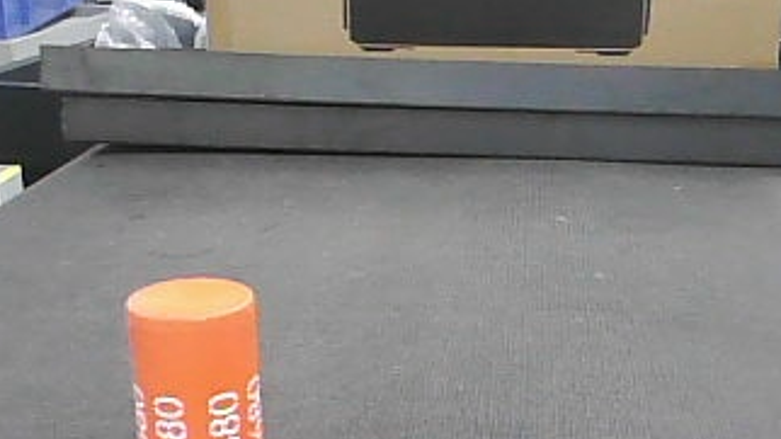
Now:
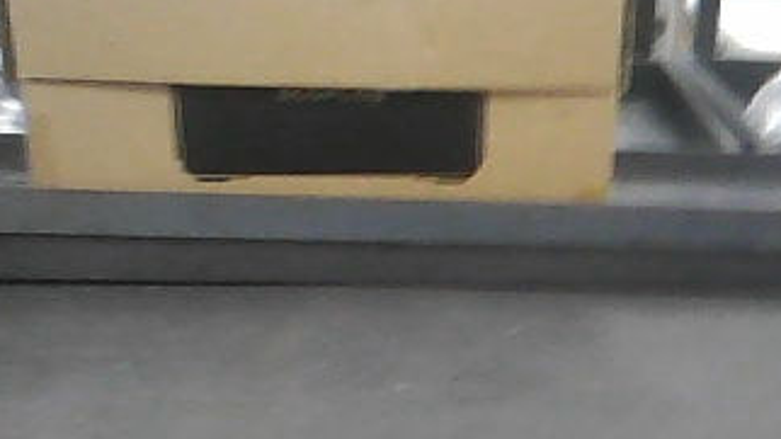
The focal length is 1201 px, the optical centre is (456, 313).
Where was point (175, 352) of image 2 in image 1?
[336, 194]
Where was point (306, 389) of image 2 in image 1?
[464, 219]
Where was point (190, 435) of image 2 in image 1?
[350, 243]
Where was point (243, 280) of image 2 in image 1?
[402, 150]
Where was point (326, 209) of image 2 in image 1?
[486, 74]
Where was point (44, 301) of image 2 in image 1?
[212, 161]
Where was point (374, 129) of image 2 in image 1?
out of view
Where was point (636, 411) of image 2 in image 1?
out of view
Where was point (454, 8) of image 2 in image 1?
out of view
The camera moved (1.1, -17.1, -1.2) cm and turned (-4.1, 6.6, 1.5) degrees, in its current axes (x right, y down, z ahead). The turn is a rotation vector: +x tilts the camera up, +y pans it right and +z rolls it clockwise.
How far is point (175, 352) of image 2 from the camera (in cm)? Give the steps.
Match in image 1: (336, 194)
Lens distortion: small
Without the rotation = (336, 194) rotated by (4.1, -6.6, -1.5) degrees = (188, 108)
Parallax in y = 108 − 352 = -244 px
Pixels from centre = 108 − 313 = -205 px
Depth = (focal length × move down − pixels from centre × move ahead) / parallax = (1201 × (-17.1) − (-205) × (-1.2)) / (-244) = (-20537.1 − 246) / (-244) = -20783.1 / (-244) = 85.2 cm
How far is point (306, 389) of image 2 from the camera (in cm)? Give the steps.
Match in image 1: (464, 219)
Lens distortion: small
Without the rotation = (464, 219) rotated by (4.1, -6.6, -1.5) degrees = (321, 133)
Parallax in y = 133 − 389 = -256 px
Pixels from centre = 133 − 313 = -180 px
Depth = (focal length × move down − pixels from centre × move ahead) / parallax = (1201 × (-17.1) − (-180) × (-1.2)) / (-256) = (-20537.1 − 216) / (-256) = -20753.1 / (-256) = 81.1 cm
